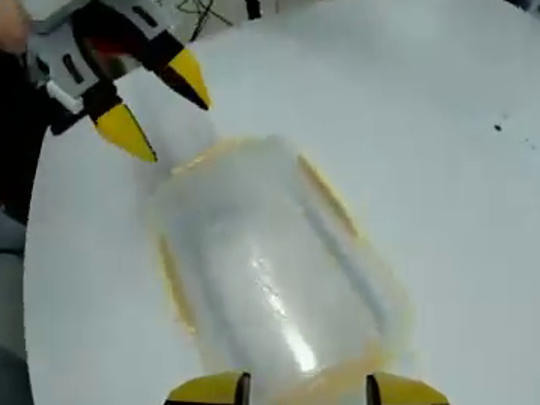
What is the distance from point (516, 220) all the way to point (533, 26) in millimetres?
684

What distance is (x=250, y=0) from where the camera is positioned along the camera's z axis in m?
0.747

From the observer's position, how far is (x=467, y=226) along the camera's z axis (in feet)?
0.760

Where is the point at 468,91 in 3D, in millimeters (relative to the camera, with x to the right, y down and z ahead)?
(253, -154, 341)

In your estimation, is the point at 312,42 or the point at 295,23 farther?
the point at 295,23

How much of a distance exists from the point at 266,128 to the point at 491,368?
31.7cm

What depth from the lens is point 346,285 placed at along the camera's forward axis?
226 millimetres

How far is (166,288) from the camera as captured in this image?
0.839 ft

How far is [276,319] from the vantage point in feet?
0.727

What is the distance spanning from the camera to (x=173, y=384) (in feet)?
0.672

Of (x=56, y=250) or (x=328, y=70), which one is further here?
(x=328, y=70)

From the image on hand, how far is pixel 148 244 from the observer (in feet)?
0.949

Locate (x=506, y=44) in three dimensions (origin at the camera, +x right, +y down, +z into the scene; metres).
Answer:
(0.428, -0.317, 0.423)

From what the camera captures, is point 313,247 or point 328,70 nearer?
point 313,247

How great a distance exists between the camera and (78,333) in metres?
0.246

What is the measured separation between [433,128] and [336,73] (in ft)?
0.525

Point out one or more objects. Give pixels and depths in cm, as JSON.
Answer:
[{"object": "container", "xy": [268, 276], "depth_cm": 24.4}]

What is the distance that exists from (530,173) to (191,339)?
35.8 centimetres
